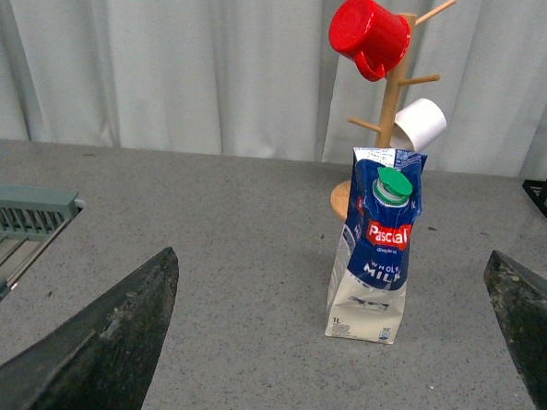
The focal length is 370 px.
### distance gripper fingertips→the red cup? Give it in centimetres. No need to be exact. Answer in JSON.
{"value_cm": 36}

